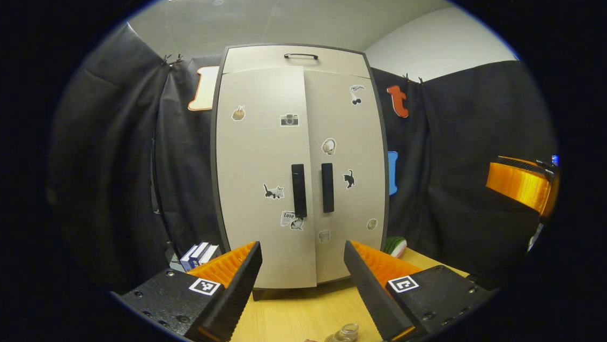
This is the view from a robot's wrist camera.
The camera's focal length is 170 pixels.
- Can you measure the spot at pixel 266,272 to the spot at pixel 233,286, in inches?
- 18.3 in
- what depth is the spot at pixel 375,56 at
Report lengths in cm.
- Looks like 166.9 cm.
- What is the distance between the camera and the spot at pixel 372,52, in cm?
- Maybe 167.7 cm.
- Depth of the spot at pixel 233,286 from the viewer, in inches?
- Its depth is about 2.8 in.
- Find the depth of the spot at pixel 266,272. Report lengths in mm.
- Looks like 436 mm.
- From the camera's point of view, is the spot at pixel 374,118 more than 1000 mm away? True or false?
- false
